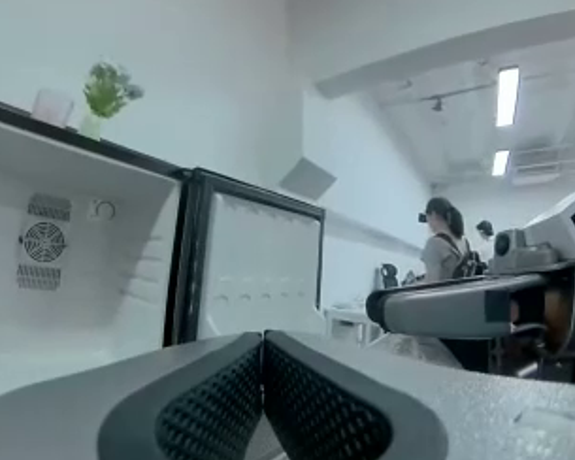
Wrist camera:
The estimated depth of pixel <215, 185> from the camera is 0.53 meters.
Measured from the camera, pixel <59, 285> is 0.51 meters away.
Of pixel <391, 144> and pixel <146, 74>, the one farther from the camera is pixel <391, 144>.
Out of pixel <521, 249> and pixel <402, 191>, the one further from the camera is pixel <402, 191>.
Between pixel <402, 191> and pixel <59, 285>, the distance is 4.00 meters.
